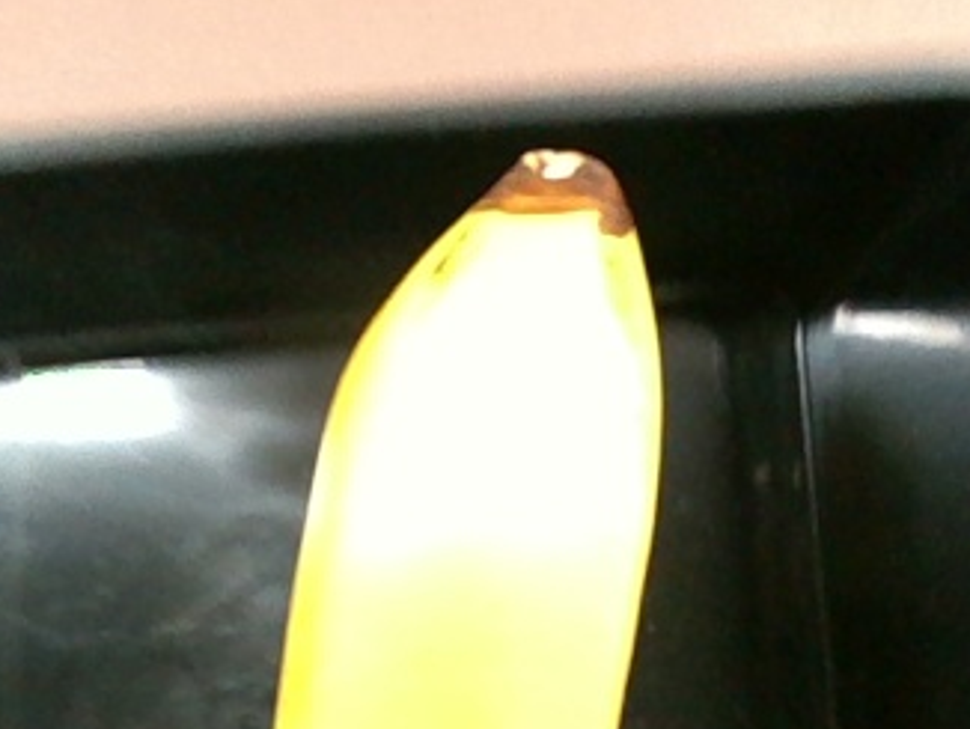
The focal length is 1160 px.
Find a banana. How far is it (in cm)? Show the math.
Position in the image: (480, 525)
Edges: (286, 643), (623, 681)
Apparent span = √((623 − 286)² + (681 − 643)²) = 339 px
True span ≈ 3.3 cm
Distance from the camera = focal length × true span ÷ apparent span = 1160 × 3.3 ÷ 339 = 11.3 cm
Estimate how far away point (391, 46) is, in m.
0.248
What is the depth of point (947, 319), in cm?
19.3
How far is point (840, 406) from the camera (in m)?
0.237
